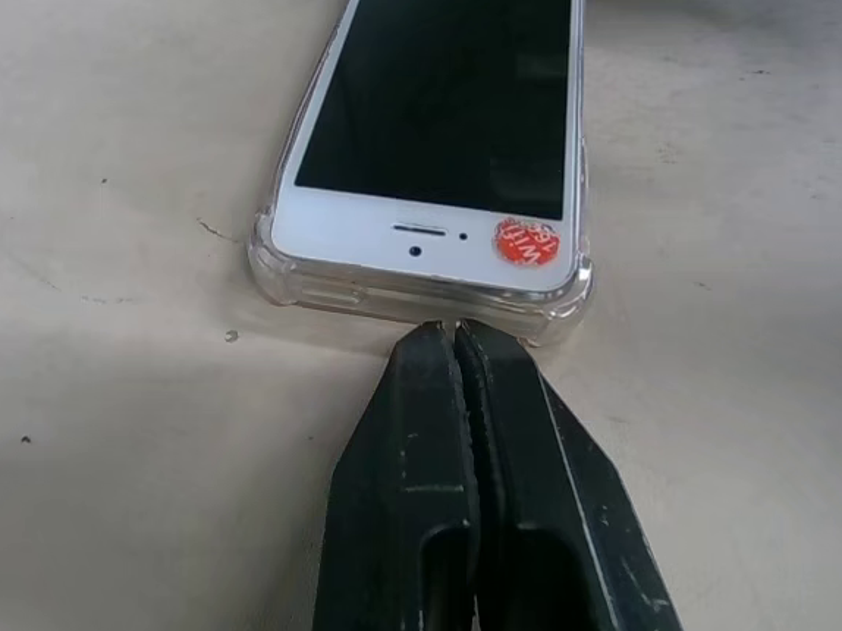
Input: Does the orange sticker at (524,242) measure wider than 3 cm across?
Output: no
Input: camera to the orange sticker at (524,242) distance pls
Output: 100 mm
